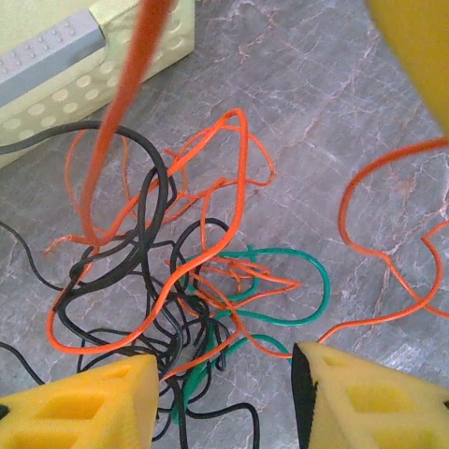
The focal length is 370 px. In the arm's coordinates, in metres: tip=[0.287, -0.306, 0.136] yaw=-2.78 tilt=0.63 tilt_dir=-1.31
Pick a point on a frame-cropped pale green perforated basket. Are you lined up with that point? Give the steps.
Frame-cropped pale green perforated basket: pixel (37, 122)
Spot straight below the gripper: (213, 322)
Error right in the picture ~ -0.097 m
Error up in the picture ~ 0.111 m
Picture right, in the arm's axes = (cos(yaw), sin(yaw)) = (cos(-2.78), sin(-2.78)) = (-0.935, -0.354)
Picture up, in the arm's axes = (-sin(yaw), cos(yaw)) = (0.354, -0.935)
Move = error right * picture right + error up * picture up = -0.097 * (-0.935, -0.354) + 0.111 * (0.354, -0.935) = (0.130, -0.069) m
Target = tip + move = (0.287, -0.306) + (0.130, -0.069) = (0.417, -0.375) m
Length of the move = sqrt(0.130**2 + (-0.069)**2) = 0.147 m
Lined up (within 0.02 m)? 0.147 >= 0.02, so no
